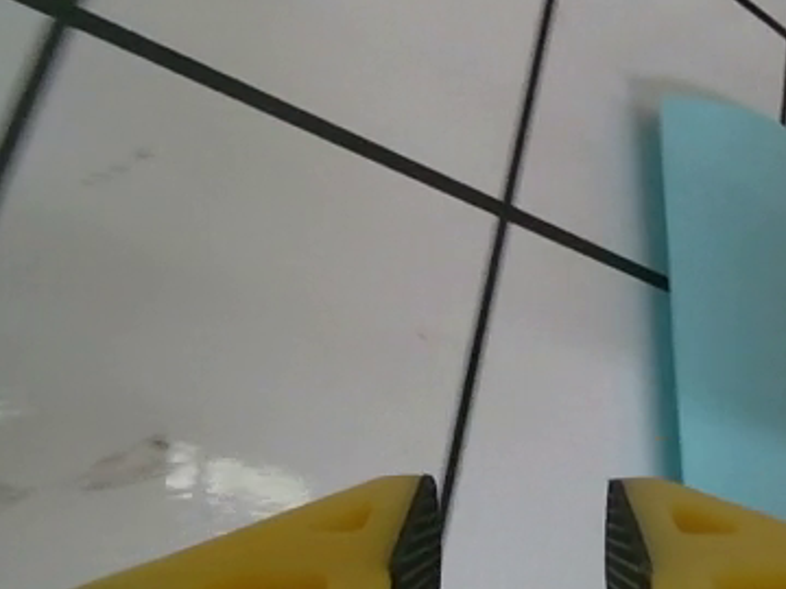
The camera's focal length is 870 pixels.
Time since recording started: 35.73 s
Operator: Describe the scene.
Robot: A gripper with two yellow fingers and dark ribbed tips is held over a white tiled surface with dark grout lines. A light blue, paper-like sheet lies at the right, and the tiles show some smudges and a bright reflection.
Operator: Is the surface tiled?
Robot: Yes, it is tiled.
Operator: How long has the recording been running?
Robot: 35.73 s
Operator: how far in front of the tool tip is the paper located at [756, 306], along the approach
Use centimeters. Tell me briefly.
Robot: 14.7 cm forward.
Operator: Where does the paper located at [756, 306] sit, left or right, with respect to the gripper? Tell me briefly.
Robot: Should be right.
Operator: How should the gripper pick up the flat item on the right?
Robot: Pinch it gently by a raised edge so it doesn't crease or tear.
